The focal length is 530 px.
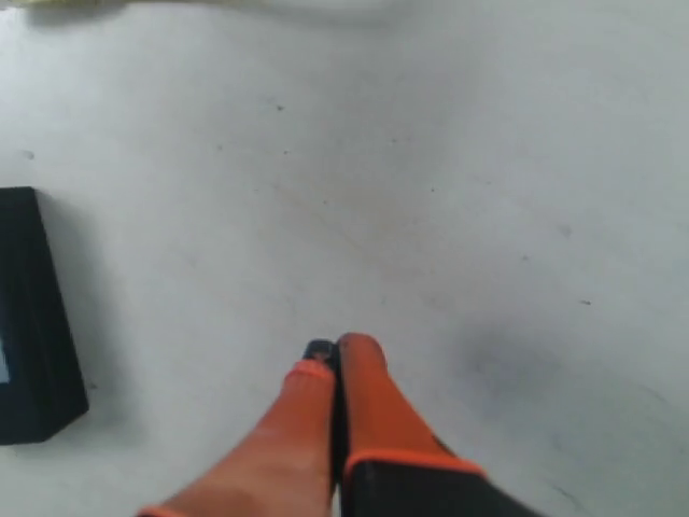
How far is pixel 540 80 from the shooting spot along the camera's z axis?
15.5 centimetres

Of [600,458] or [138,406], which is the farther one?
[138,406]

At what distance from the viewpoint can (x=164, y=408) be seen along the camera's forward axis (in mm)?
190

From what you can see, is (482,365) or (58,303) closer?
(482,365)

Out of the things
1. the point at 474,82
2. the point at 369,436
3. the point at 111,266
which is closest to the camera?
the point at 369,436

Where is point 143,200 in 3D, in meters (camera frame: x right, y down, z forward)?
(-0.068, -0.012, 0.181)

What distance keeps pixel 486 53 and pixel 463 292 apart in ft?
0.236

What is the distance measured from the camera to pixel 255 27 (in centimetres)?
16.7

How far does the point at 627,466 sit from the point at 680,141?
9.9cm

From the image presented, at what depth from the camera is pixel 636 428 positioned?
163 millimetres

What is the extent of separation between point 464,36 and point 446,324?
88 millimetres

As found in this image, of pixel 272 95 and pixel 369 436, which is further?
pixel 272 95

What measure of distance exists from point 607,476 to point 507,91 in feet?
0.401

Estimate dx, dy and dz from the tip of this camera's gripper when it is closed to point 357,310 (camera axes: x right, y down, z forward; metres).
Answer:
(0.005, -0.008, 0.053)

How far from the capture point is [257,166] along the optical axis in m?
0.172

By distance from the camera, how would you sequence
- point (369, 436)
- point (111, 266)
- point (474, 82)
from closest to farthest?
point (369, 436), point (474, 82), point (111, 266)

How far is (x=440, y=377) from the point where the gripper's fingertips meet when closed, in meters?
0.062

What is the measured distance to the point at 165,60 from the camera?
173mm

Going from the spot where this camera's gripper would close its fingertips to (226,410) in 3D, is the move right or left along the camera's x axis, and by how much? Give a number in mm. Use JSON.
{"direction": "left", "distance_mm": 40}

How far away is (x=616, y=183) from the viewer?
155 millimetres

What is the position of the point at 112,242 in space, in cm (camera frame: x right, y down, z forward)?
(-8.0, 0.2, 18.5)

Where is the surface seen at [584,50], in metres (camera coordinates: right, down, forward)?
(0.068, -0.053, 0.152)

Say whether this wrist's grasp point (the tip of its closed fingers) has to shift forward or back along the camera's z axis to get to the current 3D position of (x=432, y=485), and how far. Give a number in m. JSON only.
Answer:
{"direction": "back", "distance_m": 0.055}

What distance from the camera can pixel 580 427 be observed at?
6.52 inches

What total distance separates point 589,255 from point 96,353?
169 mm

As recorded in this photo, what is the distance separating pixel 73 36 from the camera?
178 millimetres

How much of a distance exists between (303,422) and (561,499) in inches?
5.08
